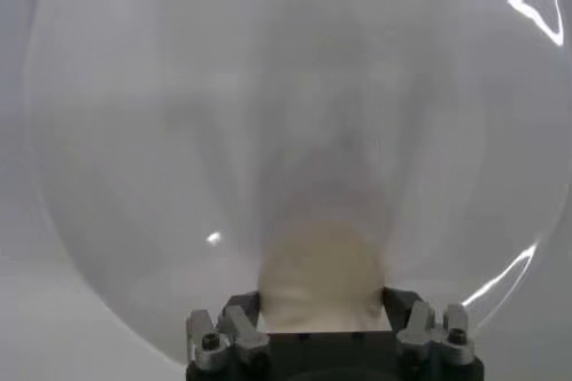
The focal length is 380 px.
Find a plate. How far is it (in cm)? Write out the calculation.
Position in the image: (152, 173)
Opposite edges: (39, 181), (570, 181)
Apparent size = 570 - 39 = 531 px
True size ≈ 32.7 cm
Depth = focal length · true size / apparent size = 380 · 32.7 / 531 = 23.4 cm
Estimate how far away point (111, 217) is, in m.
0.21
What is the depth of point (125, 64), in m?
0.21
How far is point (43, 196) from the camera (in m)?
0.22
